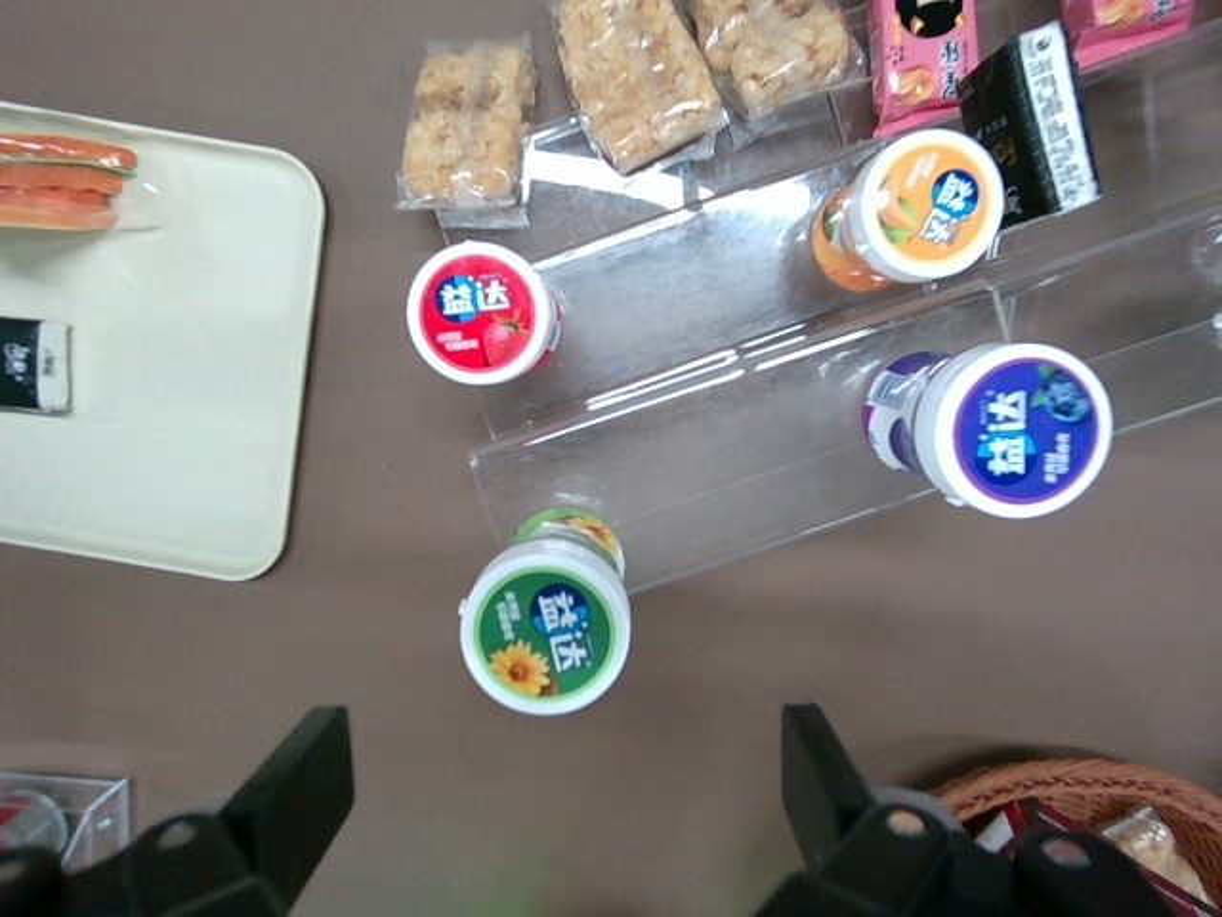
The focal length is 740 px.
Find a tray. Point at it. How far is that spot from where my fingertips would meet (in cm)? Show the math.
Where the fingertips would meet: at (573, 712), depth ≈ 15.5 cm
Tray: at (163, 472), depth ≈ 46.6 cm
Forward = object depth − fingertip depth = 46.6 − 15.5 = 31.1 cm
Right of the fingertips ≈ -28.1 cm
Down from the fingertips ≈ -4.5 cm
Straight-line distance = √(forward² + right² + down²) = √(31.1² + (-28.1)² + (-4.5)²) = 42.2 cm
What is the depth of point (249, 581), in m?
0.47
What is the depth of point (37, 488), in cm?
46.7
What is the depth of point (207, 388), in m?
0.46
